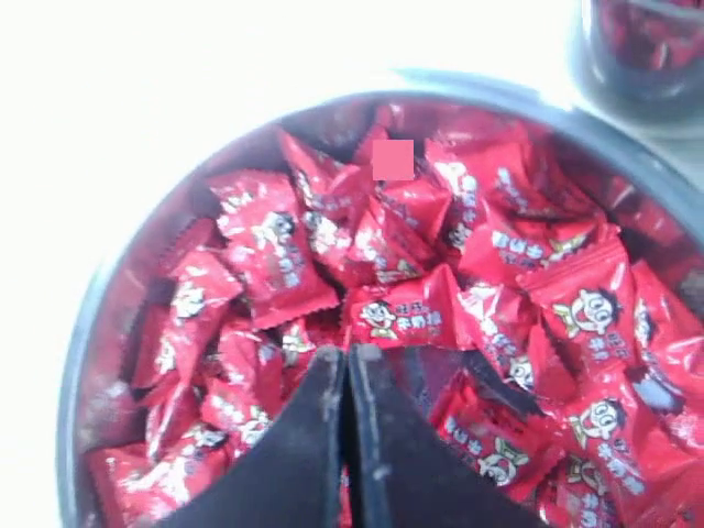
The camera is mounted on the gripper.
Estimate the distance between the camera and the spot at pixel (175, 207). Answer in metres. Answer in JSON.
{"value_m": 0.200}
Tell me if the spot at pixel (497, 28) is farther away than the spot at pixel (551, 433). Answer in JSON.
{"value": true}
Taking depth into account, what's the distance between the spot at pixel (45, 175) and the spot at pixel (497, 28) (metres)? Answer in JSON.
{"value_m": 0.224}
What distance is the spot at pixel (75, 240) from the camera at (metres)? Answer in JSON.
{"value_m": 0.261}
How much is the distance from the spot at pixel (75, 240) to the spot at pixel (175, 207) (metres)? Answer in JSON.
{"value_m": 0.092}
